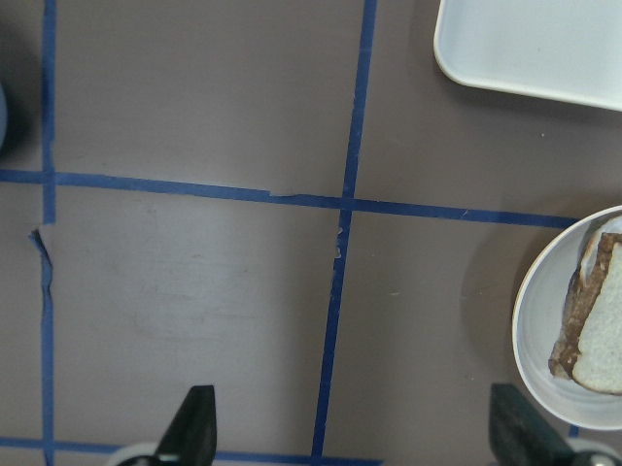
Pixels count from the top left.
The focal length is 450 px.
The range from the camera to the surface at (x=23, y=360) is 38.9 centimeters.
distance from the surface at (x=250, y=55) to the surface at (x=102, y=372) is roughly 29.8 centimeters
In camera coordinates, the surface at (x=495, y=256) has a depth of 39.0 centimeters.
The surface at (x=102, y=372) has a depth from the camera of 39.5 centimeters.
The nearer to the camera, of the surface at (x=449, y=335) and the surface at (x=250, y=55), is the surface at (x=250, y=55).
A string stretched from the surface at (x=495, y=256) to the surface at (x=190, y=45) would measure 30.5 centimeters.
